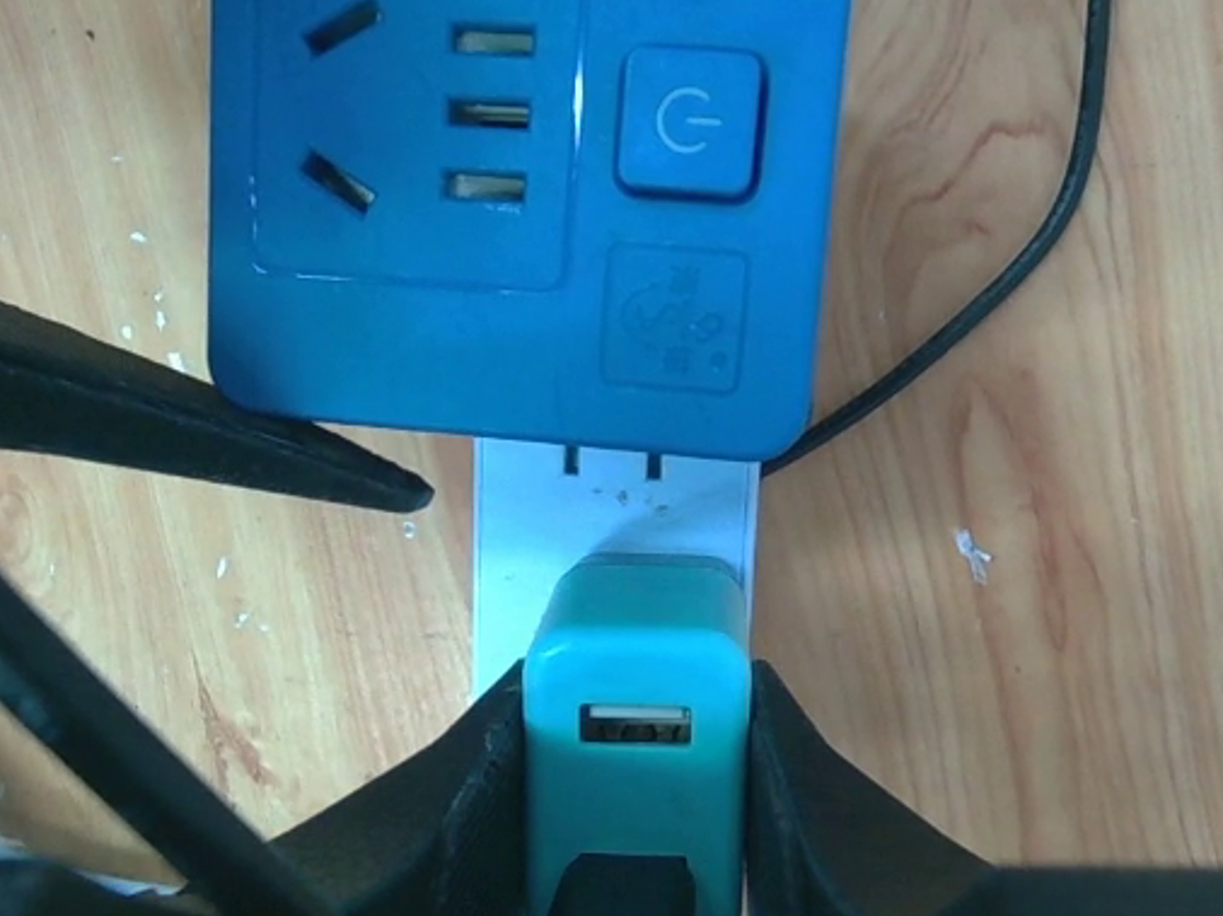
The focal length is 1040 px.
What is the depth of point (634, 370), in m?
0.095
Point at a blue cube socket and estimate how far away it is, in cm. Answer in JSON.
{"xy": [528, 153], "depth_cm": 9.2}
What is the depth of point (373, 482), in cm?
11.5
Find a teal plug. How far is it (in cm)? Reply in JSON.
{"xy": [634, 661], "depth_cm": 11.5}
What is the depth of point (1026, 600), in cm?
18.2
